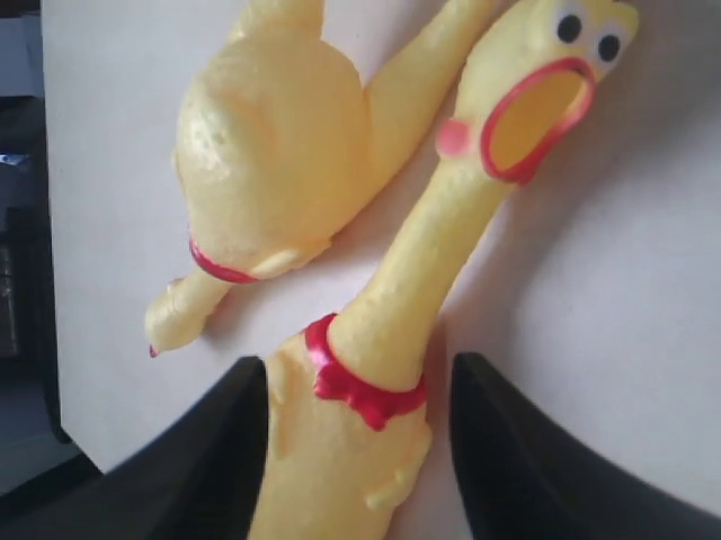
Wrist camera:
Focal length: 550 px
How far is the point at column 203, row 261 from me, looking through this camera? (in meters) 0.274 meters
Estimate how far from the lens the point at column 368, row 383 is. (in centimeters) 19.2 centimeters
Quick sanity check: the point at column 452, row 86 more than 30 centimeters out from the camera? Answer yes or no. No
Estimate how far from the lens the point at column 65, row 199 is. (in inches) 28.5 inches
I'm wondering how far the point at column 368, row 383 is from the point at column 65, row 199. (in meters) 0.665 meters
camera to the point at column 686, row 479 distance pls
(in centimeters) 15.9 centimeters
